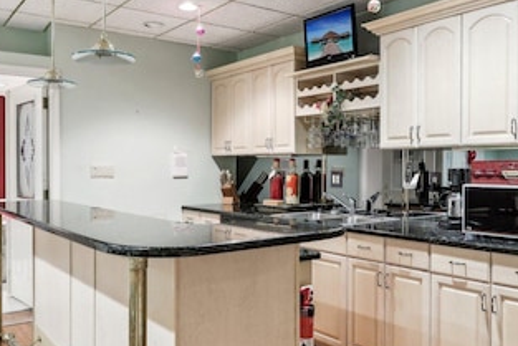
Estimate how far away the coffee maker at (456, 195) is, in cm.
346.8
